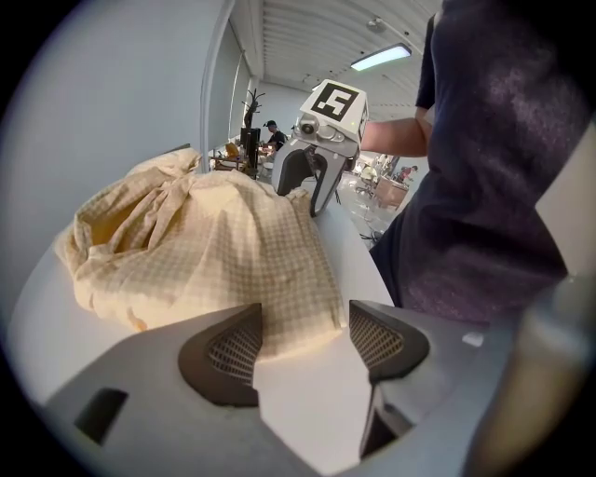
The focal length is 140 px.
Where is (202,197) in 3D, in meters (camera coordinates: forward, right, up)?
(0.151, -0.124, 0.050)

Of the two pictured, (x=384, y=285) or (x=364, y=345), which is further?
(x=384, y=285)

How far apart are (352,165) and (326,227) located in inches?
4.49

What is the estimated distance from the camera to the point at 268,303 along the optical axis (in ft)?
0.335

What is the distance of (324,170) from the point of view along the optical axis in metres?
0.184

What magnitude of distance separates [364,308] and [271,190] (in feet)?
0.624

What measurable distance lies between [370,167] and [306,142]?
448.1 cm

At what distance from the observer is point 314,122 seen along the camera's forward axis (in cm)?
15.8

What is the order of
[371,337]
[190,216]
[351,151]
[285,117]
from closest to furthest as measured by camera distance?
1. [371,337]
2. [190,216]
3. [351,151]
4. [285,117]

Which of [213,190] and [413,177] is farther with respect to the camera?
[413,177]

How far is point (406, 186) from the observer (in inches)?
125.34

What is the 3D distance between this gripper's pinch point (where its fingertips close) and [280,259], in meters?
0.047

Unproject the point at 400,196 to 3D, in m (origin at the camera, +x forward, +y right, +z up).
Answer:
(3.327, 2.715, 1.116)

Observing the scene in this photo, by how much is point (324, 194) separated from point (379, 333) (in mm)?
161

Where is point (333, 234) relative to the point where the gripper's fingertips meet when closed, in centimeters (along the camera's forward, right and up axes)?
(9.5, 3.9, 5.7)

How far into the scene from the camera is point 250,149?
90.38 inches

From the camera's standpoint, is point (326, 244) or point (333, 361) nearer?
point (333, 361)

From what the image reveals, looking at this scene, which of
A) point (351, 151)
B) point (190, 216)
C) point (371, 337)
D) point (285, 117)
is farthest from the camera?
point (285, 117)

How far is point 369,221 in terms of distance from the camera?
2.731m

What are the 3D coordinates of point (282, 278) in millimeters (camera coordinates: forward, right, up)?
(118, -17, -36)

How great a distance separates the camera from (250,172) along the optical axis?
2286 millimetres

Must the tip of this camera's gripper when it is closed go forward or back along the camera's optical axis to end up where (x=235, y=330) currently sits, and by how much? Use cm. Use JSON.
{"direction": "back", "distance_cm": 5.3}

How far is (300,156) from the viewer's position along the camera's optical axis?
0.201 meters

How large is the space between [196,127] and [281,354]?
1.453m

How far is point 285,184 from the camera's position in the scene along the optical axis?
0.663 ft

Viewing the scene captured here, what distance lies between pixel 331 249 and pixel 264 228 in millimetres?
89

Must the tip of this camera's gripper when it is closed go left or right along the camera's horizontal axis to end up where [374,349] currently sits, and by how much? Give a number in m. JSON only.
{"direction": "right", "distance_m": 0.034}
